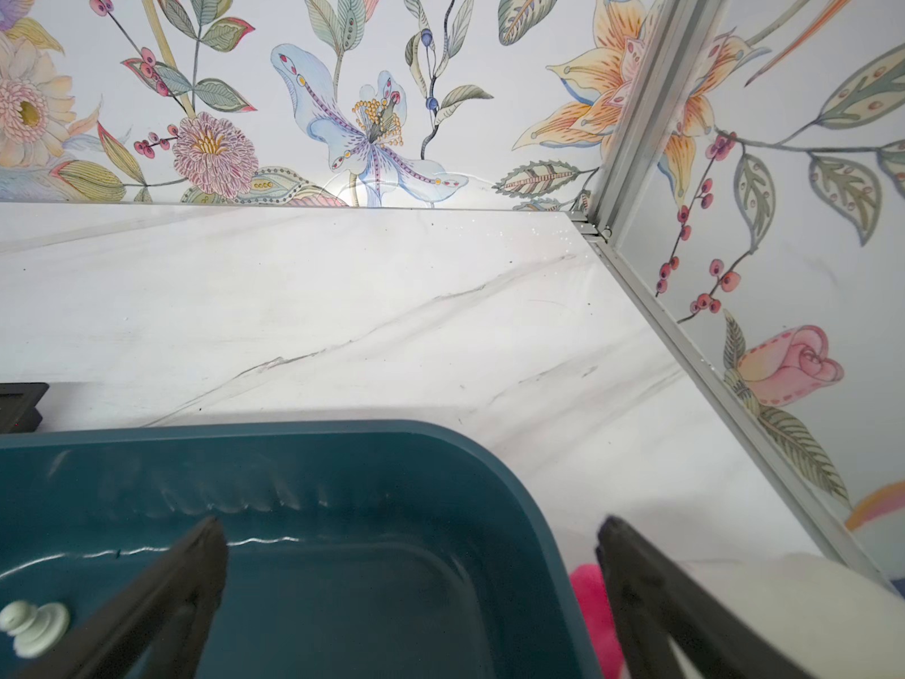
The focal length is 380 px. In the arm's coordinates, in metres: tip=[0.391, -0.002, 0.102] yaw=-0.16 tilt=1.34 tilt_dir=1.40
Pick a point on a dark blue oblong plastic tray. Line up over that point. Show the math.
Dark blue oblong plastic tray: at (397, 571)
Spot straight below the gripper: (392, 640)
Error right in the picture: about 0.002 m
Error up in the picture: about 0.023 m
Picture right, in the arm's axes = (cos(yaw), sin(yaw)) = (cos(-0.16), sin(-0.16)) = (0.987, -0.159)
Picture up, in the arm's axes = (-sin(yaw), cos(yaw)) = (0.159, 0.987)
Move = error right * picture right + error up * picture up = 0.002 * (0.987, -0.159) + 0.023 * (0.159, 0.987) = (0.006, 0.022) m
Goal = tip + move = (0.391, -0.002) + (0.006, 0.022) = (0.397, 0.020) m
Distance to move = sqrt(0.006^2 + 0.022^2) = 0.023 m
Lined up to begin with (within 0.02 m)? 0.023 >= 0.02, so no
